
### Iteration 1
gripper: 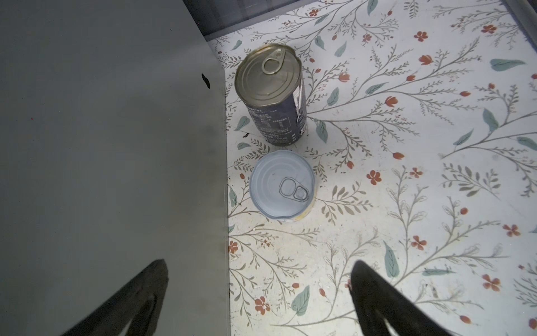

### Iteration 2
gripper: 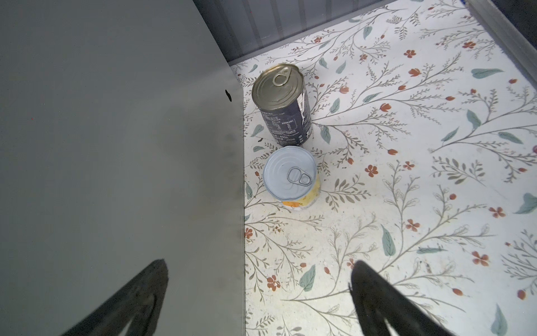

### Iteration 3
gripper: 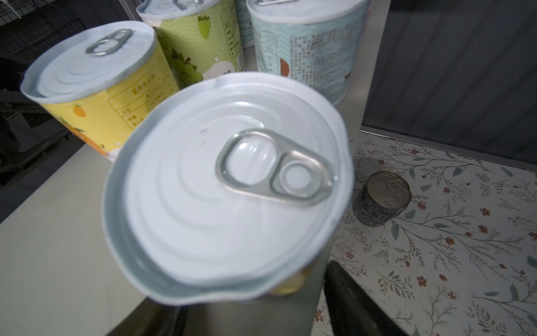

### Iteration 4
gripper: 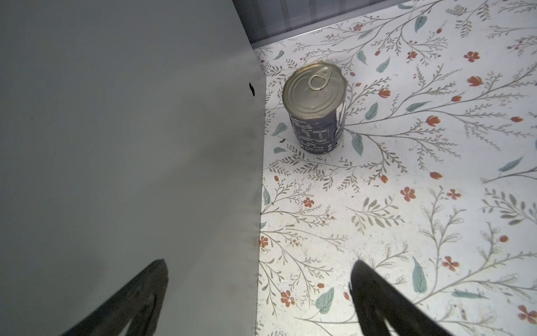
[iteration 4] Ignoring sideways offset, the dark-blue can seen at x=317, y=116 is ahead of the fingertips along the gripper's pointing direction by 15 cm.
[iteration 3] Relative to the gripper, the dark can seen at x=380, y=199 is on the right.
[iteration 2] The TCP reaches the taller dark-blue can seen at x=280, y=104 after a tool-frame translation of 3 cm to the right, 4 cm up and 19 cm forward.
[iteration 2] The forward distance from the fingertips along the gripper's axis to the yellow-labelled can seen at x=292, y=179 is 15 cm.
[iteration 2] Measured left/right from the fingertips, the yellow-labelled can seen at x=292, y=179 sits 5 cm to the right.
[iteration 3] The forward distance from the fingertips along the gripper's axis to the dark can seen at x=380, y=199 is 22 cm.
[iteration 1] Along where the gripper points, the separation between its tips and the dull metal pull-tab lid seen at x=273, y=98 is 14 cm.
